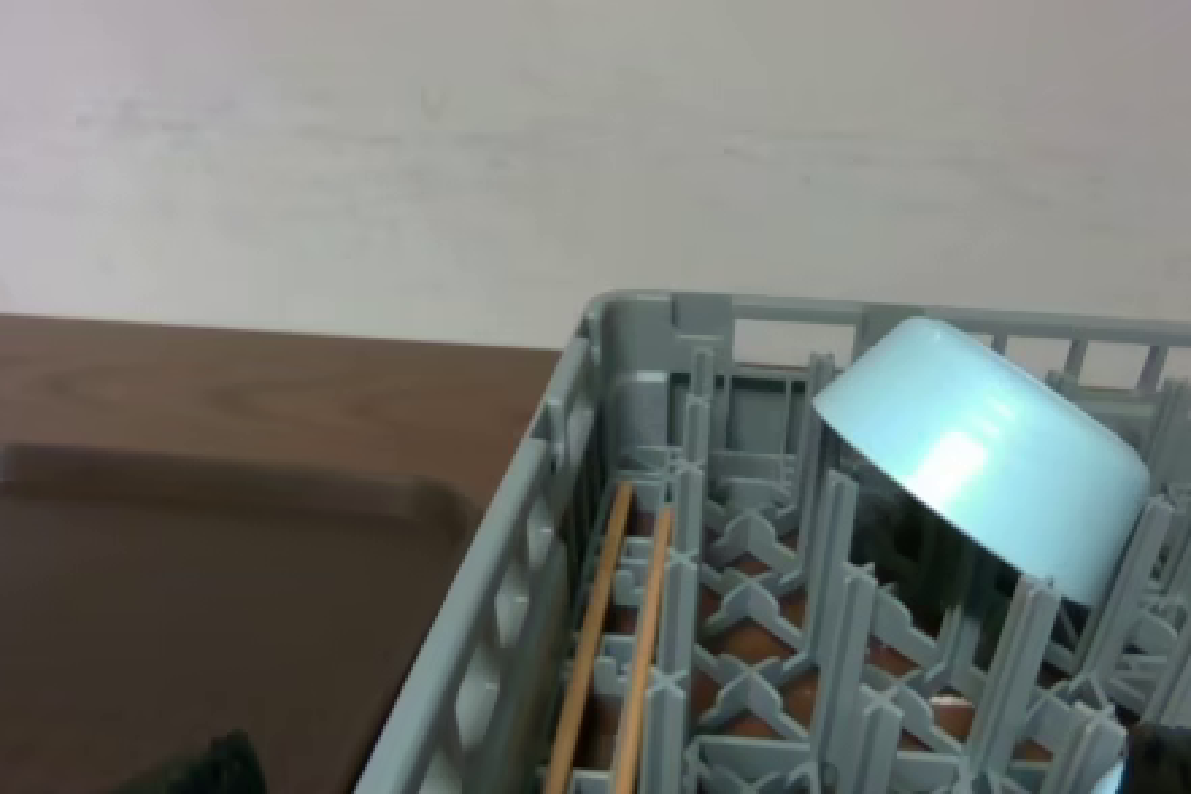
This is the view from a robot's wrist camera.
Guess how far the light blue cup seen at [1033, 476] is from the lens. (Unit: centimeters) -> 25.7
open gripper how much for the light blue cup seen at [1033, 476]? (Unit: centimeters) -> 5.2
What is the longest measurement of the light blue cup seen at [1033, 476]? (Unit: centimeters) -> 10.1
